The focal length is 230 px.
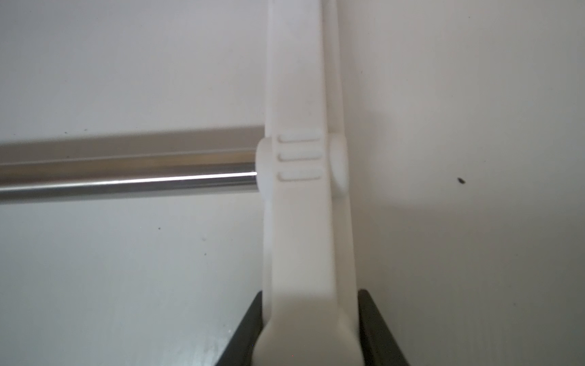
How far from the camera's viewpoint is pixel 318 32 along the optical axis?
0.312ft

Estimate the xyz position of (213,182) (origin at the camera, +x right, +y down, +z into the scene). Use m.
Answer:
(-0.040, -0.001, 0.121)

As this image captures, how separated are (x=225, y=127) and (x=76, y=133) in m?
0.090

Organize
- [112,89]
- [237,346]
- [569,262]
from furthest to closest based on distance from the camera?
[112,89] > [569,262] > [237,346]

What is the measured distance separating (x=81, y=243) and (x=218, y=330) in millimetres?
84

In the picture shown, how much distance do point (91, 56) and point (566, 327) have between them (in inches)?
11.25

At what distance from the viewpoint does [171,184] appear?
0.405 ft

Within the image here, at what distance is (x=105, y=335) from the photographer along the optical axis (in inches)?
4.60

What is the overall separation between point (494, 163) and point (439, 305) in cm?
6.8

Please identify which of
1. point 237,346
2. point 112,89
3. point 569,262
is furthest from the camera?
point 112,89

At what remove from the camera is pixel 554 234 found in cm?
9.4

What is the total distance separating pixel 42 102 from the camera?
0.154m

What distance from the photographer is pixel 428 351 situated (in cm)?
9.4

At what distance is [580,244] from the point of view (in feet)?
0.301

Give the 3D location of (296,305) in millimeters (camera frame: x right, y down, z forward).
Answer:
(1, 35, 71)

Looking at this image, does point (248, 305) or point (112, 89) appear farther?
point (112, 89)

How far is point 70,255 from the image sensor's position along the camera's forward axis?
0.128 m

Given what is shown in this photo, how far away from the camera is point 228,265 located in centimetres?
11.4

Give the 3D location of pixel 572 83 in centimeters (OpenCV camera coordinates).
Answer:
(14.6, -4.8, 10.6)

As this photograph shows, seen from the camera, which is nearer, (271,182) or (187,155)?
(271,182)

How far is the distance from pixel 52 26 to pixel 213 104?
138 mm

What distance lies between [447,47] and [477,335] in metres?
0.134

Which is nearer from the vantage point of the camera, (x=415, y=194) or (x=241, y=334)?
(x=241, y=334)
